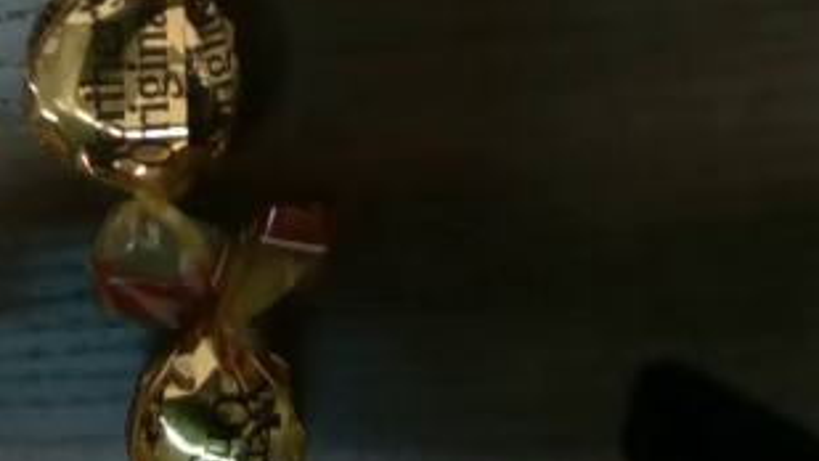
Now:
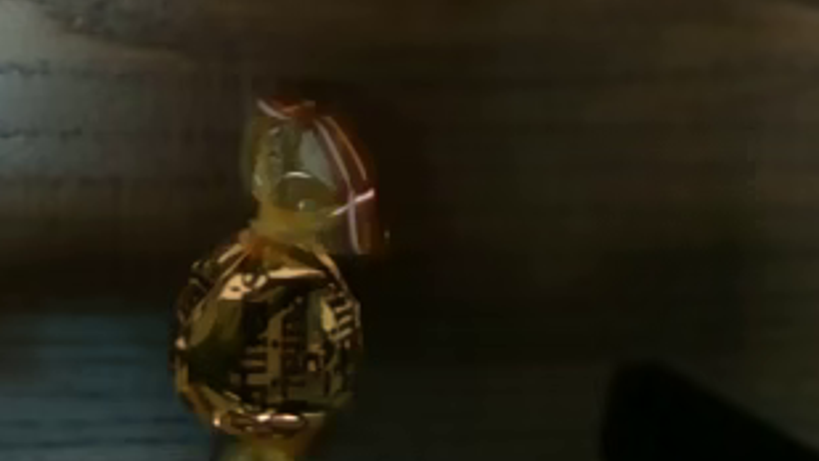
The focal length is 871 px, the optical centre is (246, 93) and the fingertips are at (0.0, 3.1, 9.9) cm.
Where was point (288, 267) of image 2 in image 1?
out of view
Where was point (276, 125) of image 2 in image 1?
out of view
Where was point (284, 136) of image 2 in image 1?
out of view
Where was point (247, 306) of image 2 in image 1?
[98, 24]
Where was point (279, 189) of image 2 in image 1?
out of view
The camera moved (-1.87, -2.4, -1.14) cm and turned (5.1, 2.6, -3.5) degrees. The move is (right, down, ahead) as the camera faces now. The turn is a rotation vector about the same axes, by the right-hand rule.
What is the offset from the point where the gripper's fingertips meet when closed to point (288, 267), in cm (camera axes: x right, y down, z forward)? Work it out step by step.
Same point in image 1: out of view, so can't triangulate
Estimated depth ≈ 9.9 cm
Right of the camera = (x − centre x) × depth ÷ focal length = (288 − 246) × 9.9 ÷ 871 = 0.5 cm
Down from the camera = (y − centre y) × depth ÷ focal length = (267 − 93) × 9.9 ÷ 871 = 2.0 cm
Offset = (right, down, depth) − fingertips = (0.5, 2.0, 9.9) − (0.0, 3.1, 9.9) = (0.5, -1.1, 0.0) cm
Between the fingers? yes
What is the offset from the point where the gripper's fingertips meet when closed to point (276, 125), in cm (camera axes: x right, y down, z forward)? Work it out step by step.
Same point in image 1: out of view, so can't triangulate
Estimated depth ≈ 9.9 cm
Right of the camera = (x − centre x) × depth ÷ focal length = (276 − 246) × 9.9 ÷ 871 = 0.3 cm
Down from the camera = (y − centre y) × depth ÷ focal length = (125 − 93) × 9.9 ÷ 871 = 0.4 cm
Offset = (right, down, depth) − fingertips = (0.3, 0.4, 9.9) − (0.0, 3.1, 9.9) = (0.3, -2.7, 0.0) cm
Between the fingers? no
